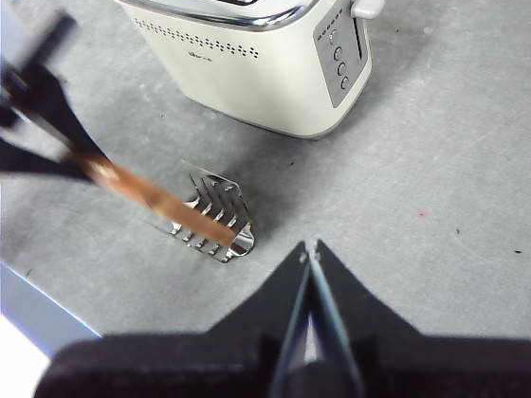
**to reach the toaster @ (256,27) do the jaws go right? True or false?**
False.

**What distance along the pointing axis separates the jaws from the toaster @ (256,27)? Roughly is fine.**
28 cm.

